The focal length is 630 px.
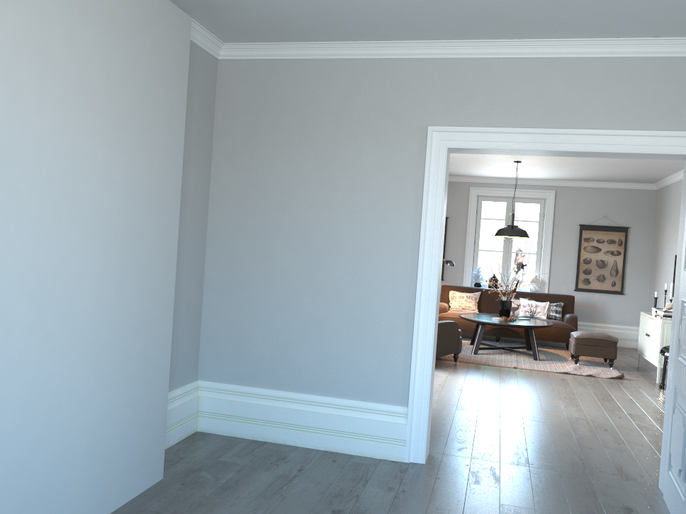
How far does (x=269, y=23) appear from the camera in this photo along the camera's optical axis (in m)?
3.90

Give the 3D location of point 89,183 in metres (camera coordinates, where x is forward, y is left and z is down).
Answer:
(2.76, 1.11, -0.32)

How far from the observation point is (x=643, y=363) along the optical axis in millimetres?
8900

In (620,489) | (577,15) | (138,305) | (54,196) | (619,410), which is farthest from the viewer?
(619,410)

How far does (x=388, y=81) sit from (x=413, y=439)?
7.77ft

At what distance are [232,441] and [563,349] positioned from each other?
6.80 m

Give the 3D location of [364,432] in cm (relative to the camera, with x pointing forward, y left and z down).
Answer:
(417, -14, 117)

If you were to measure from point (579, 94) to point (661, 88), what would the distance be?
46cm

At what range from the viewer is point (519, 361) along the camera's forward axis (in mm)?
8282

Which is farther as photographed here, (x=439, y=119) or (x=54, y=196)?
(x=439, y=119)

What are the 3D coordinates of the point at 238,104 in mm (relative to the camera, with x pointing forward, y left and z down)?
(4433, 737, -1077)

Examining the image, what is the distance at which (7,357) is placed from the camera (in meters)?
2.36

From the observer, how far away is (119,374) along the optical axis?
3.08 m

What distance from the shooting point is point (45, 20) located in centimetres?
243

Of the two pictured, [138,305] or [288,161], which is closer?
[138,305]

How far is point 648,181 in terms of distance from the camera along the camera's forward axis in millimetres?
10091

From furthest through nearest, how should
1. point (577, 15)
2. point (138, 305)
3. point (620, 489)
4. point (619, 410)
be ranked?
point (619, 410) → point (620, 489) → point (577, 15) → point (138, 305)

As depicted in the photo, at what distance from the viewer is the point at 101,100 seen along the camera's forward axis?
2795 mm

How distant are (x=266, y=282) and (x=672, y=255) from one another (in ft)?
23.4

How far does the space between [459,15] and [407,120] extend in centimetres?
79

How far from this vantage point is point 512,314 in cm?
1013

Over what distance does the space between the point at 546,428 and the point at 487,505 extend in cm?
186

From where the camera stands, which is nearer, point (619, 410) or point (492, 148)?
point (492, 148)
